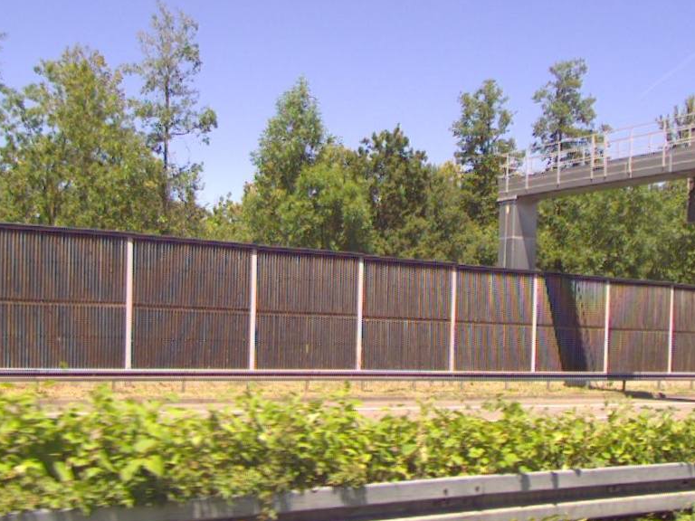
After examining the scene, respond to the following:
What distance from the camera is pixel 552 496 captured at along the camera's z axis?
522 centimetres

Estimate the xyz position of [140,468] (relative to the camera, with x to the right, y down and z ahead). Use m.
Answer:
(-0.89, 0.86, 3.71)

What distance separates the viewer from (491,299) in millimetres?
32810

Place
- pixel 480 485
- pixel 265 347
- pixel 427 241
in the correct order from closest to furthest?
1. pixel 480 485
2. pixel 265 347
3. pixel 427 241

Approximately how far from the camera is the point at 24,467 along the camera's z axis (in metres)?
3.61

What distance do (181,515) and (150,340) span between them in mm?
21967

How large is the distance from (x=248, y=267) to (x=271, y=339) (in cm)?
225

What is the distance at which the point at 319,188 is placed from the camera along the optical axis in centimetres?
3048

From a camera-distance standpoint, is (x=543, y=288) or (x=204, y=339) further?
(x=543, y=288)

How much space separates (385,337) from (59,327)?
11.2 m

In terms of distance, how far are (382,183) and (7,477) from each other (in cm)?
4542

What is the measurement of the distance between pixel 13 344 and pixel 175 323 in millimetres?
4674

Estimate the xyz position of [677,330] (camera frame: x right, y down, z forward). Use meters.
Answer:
(13.96, 2.92, 39.05)

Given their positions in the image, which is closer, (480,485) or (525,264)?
(480,485)

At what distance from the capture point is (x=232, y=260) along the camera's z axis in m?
26.7

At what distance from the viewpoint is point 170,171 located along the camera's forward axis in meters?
30.2

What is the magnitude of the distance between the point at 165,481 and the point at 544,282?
31719mm

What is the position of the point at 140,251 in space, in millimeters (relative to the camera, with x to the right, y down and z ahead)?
(-5911, -262, 25104)

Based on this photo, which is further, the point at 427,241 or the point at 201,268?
the point at 427,241

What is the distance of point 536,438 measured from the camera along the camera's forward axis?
208 inches

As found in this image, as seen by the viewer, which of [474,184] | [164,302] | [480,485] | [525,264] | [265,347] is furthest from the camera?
[474,184]

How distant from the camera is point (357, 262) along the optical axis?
2950cm

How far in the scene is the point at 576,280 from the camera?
35515 mm
